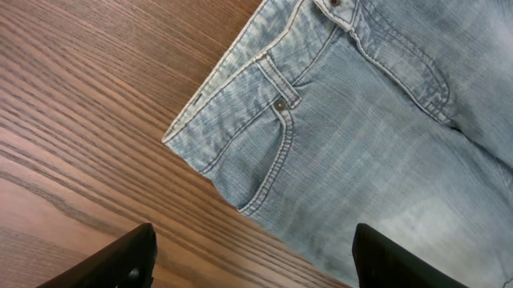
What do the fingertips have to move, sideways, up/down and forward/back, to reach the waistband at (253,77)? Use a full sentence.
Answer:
The hand-frame displacement from the fingertips to the waistband at (253,77) is 0.2 cm left, 2.9 cm up and 13.8 cm forward.
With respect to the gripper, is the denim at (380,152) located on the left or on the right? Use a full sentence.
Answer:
Measured against the claw, the denim at (380,152) lies right.
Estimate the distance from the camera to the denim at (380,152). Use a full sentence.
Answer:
Seen from the camera, the denim at (380,152) lies at a depth of 25.3 cm.
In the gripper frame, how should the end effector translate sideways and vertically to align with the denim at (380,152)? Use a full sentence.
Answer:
The alignment correction needed for the denim at (380,152) in the gripper's frame is 12.1 cm right and 4.6 cm down.
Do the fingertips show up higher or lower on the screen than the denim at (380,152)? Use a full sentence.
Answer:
In the picture, the fingertips appear lower than the denim at (380,152).
